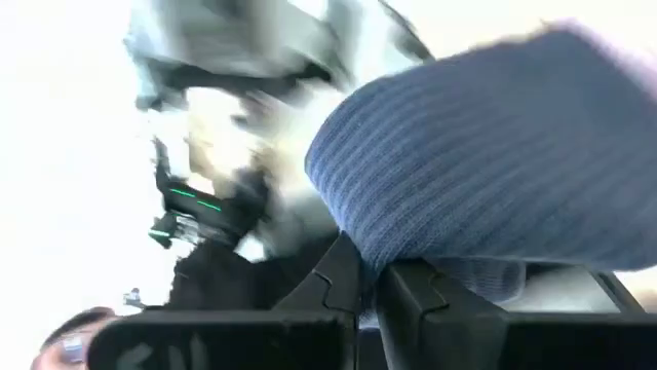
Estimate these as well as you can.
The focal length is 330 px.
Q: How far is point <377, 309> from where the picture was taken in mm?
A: 90 millimeters
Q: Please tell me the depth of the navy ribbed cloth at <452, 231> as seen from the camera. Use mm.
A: 85 millimeters
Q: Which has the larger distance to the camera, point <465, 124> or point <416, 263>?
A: point <465, 124>
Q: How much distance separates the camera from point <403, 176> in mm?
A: 91 millimeters
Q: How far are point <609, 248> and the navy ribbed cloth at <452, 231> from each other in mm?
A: 51 millimeters
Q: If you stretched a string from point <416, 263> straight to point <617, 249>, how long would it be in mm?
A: 65 millimeters
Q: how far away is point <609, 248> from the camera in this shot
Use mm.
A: 95 millimeters
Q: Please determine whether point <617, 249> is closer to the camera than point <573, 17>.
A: yes
